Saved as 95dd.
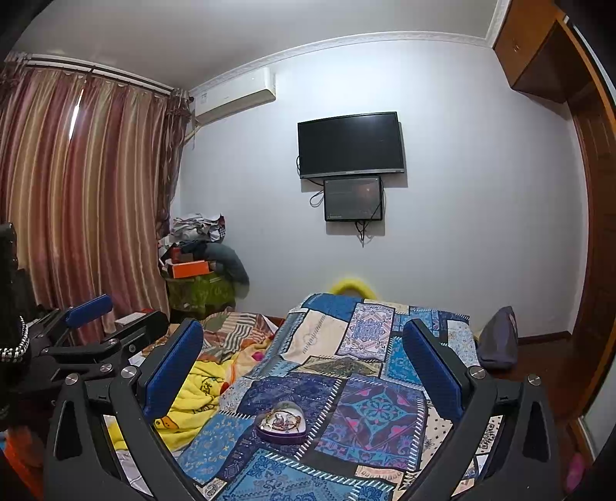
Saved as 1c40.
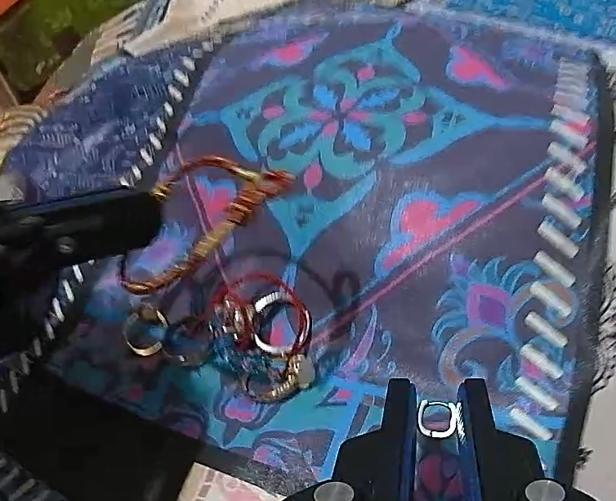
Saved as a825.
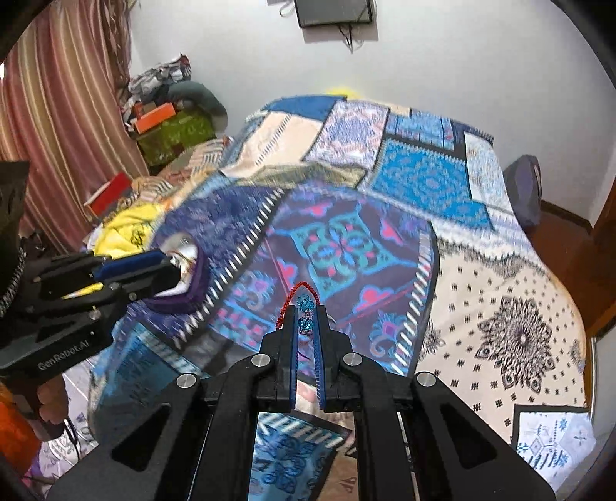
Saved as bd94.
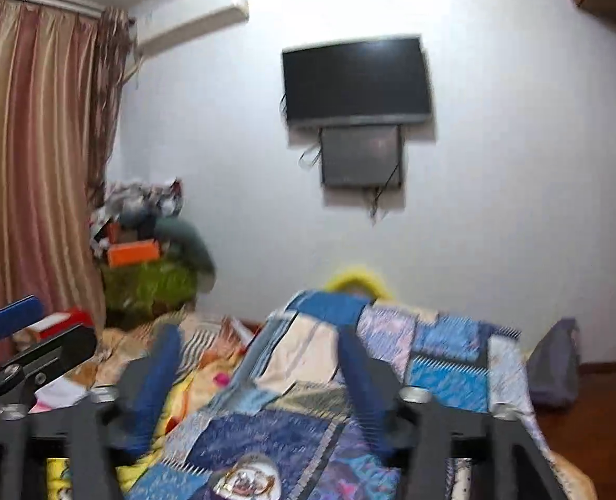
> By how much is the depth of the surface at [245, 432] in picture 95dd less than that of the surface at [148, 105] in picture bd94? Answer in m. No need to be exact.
1.5 m.
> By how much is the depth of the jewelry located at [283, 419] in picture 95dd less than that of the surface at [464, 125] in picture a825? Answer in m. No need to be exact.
0.1 m.
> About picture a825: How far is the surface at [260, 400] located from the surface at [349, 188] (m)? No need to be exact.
0.3 m.
